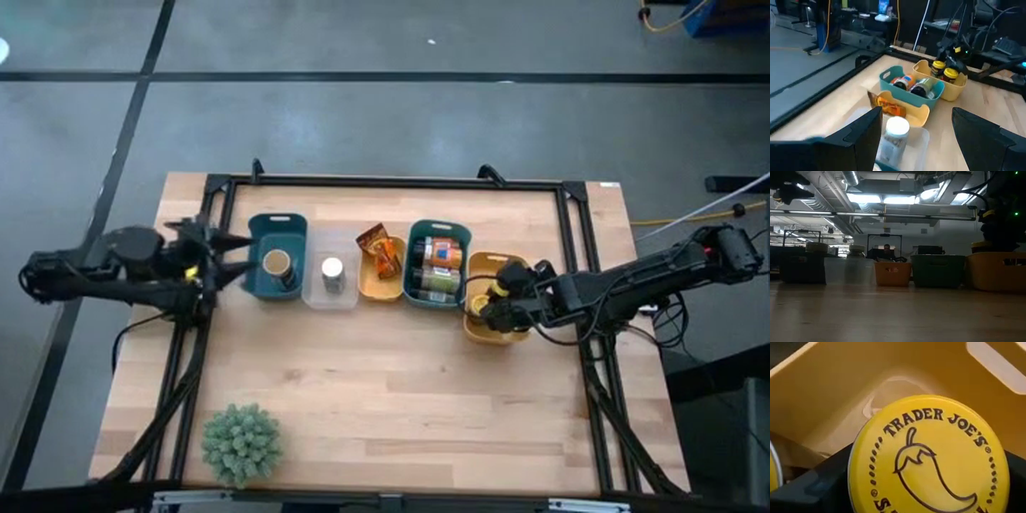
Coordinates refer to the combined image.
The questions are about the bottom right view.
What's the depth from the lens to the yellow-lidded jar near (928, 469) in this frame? I'd say 6.6 cm.
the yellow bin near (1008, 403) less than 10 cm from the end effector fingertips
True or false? True.
